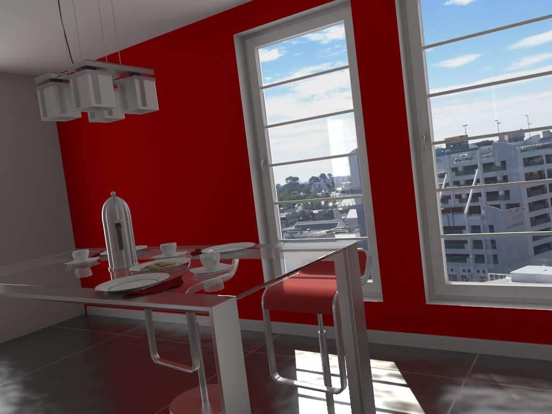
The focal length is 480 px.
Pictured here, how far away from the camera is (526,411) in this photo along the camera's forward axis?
2.30 meters

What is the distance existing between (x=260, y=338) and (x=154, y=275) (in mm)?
2465

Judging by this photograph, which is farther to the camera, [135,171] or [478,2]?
[135,171]

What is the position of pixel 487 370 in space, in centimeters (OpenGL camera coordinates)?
(123, -95, -277)

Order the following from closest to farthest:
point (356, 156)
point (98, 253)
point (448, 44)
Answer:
point (98, 253), point (448, 44), point (356, 156)

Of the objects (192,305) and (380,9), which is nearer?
(192,305)

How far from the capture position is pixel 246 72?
12.7ft

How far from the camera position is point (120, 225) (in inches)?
67.6

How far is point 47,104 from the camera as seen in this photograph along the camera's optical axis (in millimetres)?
1724

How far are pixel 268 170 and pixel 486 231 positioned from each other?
1.69 metres

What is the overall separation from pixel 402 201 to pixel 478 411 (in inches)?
52.7

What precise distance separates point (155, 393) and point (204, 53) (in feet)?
8.59

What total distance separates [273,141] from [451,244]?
1.56 m

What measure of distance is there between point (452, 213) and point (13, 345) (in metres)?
4.00

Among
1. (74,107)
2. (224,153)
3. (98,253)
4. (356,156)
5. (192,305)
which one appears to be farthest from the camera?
(224,153)

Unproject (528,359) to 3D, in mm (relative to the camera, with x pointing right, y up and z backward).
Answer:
(1503, -908, -2851)

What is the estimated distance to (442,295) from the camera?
128 inches

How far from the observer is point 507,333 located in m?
2.92

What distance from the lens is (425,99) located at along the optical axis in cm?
312

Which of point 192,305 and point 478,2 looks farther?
point 478,2

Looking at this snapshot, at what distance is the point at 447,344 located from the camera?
3.11 m

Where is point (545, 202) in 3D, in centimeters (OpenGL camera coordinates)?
(160, 2, -283)

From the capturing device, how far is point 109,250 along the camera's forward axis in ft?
5.76
